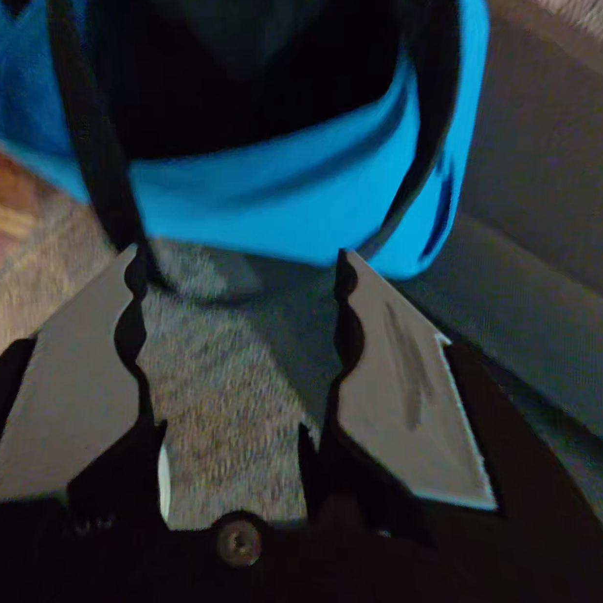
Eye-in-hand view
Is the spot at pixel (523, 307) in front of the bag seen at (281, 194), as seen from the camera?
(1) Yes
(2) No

2

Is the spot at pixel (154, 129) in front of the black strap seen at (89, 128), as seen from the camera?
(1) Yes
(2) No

2

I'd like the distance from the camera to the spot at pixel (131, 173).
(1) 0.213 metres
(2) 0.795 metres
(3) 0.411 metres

1

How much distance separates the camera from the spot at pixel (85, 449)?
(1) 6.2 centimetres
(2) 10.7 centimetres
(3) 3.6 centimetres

1

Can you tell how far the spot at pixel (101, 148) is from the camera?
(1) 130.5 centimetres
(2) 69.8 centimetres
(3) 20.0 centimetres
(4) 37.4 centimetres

3

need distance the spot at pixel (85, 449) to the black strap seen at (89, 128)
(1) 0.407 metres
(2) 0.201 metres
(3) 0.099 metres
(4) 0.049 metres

2

